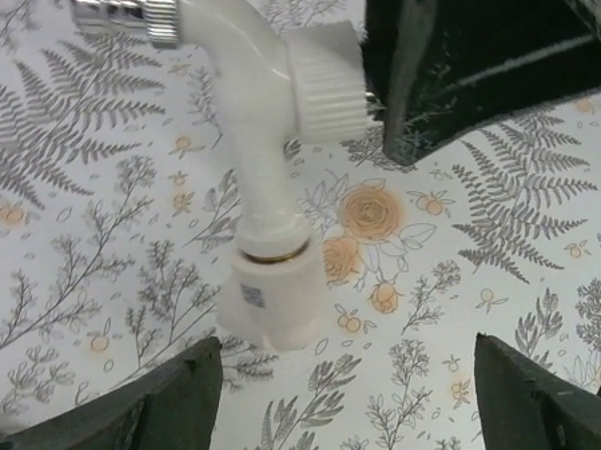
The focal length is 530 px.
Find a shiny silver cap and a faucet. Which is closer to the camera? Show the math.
Shiny silver cap: pixel (108, 3), depth ≈ 14.1 cm
Faucet: pixel (291, 86), depth ≈ 16.3 cm
Compare the depths: 14.1 < 16.3
Closer to the camera: shiny silver cap
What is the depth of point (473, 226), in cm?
34.4
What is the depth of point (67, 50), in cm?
34.2
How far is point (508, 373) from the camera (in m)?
0.114
